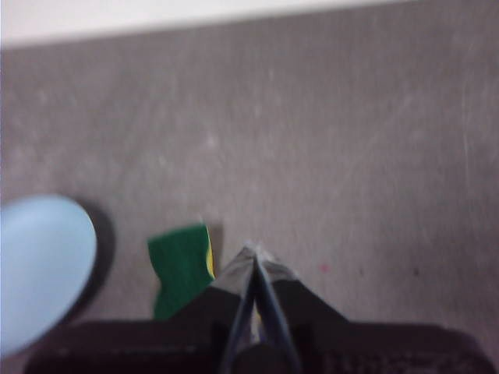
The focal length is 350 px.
the plate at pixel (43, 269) height off gripper centerline, wrist view = down: 6.9 in
jaw alignment to the sponge = left: 3.0 in and down: 5.5 in
the sponge approach depth from the fingertips = 7.6 in
the plate offset from the jaw tips along pointing direction = 9.7 in
sideways alignment to the plate = left: 10.0 in
